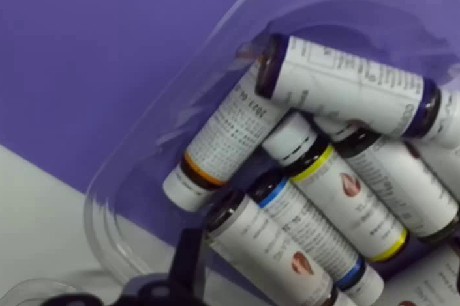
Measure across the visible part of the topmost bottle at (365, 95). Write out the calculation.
Real span ≈ 2.2 cm
Edges: (358, 122), (376, 62)
Span in the image = √((376 - 358)² + (122 - 62)²) = 63 px
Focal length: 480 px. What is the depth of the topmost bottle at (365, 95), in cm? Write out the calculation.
Distance from the camera = focal length · real span / span in the image = 480 · 2.2 / 63 = 16.8 cm
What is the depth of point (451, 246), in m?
0.222
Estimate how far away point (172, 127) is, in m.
0.224
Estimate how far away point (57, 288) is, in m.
0.262
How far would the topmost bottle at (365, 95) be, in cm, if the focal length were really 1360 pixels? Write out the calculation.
Distance from the camera = focal length · real span / span in the image = 1360 · 2.2 / 63 = 47.5 cm
